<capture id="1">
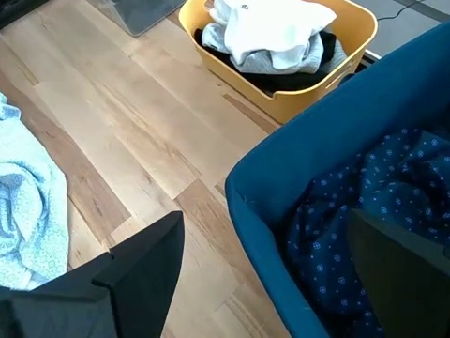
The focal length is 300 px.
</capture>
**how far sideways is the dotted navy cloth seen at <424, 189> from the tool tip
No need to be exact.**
Best guess: 12 cm right.

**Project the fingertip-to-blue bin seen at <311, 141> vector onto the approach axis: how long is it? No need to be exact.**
I'd say 13 cm.

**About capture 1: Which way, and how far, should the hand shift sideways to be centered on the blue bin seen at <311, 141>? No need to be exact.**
Roughly 4 cm right for the blue bin seen at <311, 141>.

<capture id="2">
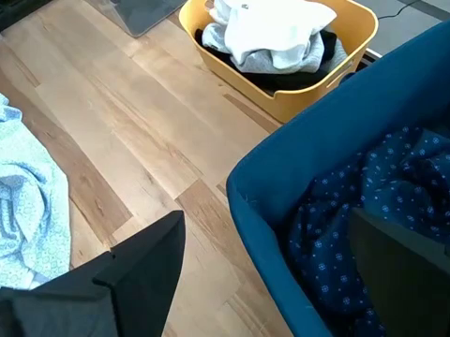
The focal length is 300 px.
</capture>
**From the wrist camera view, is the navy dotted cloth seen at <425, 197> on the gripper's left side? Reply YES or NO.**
NO

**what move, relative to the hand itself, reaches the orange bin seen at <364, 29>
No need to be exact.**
12 cm right, 8 cm up and 27 cm forward, relative to the hand.

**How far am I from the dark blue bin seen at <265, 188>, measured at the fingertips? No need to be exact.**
Estimated at 12 cm.

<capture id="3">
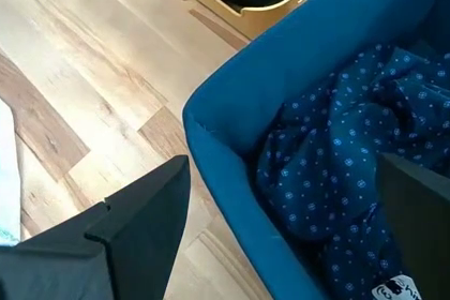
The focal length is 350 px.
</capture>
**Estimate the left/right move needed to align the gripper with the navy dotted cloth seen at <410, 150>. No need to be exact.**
9 cm right.

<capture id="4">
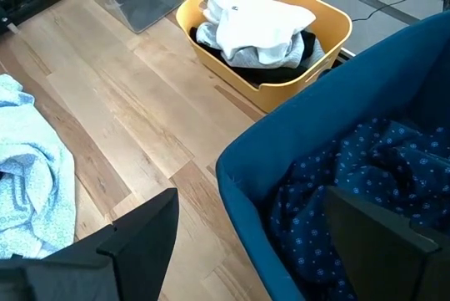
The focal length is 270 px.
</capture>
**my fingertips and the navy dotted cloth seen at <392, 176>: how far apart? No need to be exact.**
16 cm in a straight line.

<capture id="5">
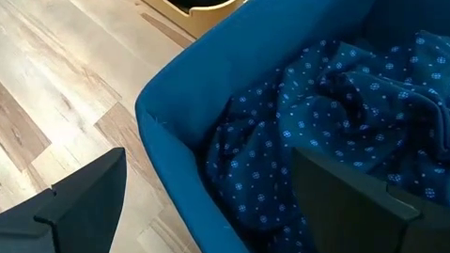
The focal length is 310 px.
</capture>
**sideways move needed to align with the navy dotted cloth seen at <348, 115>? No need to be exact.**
I'd say 10 cm right.

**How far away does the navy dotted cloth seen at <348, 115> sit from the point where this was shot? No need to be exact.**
21 cm or so.

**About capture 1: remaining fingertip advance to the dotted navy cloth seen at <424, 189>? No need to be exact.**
Approximately 10 cm.

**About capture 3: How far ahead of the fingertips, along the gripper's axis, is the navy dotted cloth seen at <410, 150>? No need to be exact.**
It's 11 cm.

